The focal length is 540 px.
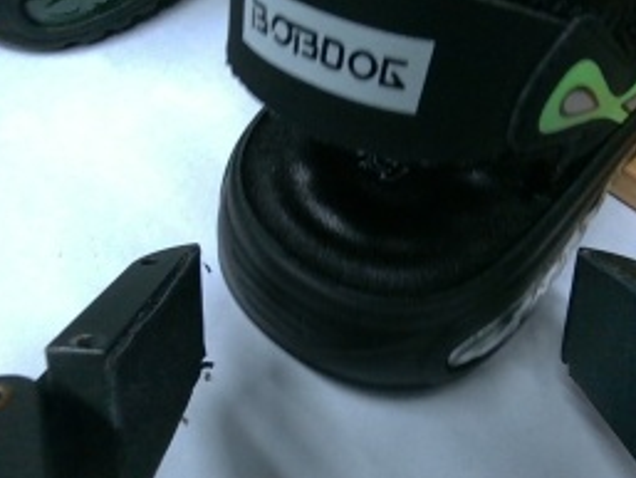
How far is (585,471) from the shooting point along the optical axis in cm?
10.5

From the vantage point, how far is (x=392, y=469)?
0.10 metres

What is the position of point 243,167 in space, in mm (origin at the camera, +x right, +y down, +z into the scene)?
(-15, -15, 111)

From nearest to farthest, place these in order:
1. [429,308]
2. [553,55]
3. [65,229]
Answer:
[553,55], [429,308], [65,229]

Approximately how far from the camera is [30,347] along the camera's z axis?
11.9cm

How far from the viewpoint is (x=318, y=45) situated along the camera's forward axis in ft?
0.21

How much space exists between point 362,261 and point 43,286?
0.08 m

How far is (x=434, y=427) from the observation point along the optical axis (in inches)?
4.32

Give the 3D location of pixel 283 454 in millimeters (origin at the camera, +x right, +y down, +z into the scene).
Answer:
(-7, 43, 107)

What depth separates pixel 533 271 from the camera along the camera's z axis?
99 millimetres

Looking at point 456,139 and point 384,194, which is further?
point 384,194

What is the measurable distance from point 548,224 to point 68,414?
84 mm

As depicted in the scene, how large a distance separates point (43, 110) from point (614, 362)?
0.514 ft

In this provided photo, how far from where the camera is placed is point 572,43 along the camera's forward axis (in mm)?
65

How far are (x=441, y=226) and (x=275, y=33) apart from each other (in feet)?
0.16

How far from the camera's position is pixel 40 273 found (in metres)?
0.13

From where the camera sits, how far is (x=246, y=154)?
112 mm

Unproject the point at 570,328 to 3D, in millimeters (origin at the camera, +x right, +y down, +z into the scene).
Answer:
(44, 16, 93)

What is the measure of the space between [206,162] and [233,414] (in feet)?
0.23

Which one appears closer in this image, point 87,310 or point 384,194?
point 87,310

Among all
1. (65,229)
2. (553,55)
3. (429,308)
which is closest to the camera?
(553,55)

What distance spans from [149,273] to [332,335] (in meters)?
0.04

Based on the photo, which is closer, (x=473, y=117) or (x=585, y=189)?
(x=473, y=117)
